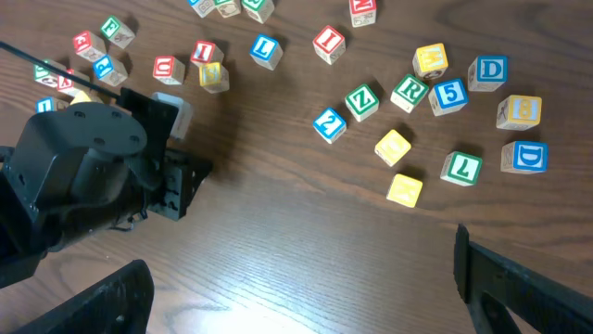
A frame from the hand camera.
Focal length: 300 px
Query: If this camera image were flipped horizontally twice, which side of the yellow cube near [406, 186] would the block near [520, 108] be on: left or right?
Result: right
Query: To pass between the block near [520, 108] and the yellow cube near [406, 186] without going around either, which side of the yellow cube near [406, 186] should the fingers skim past, left or right?
Result: right
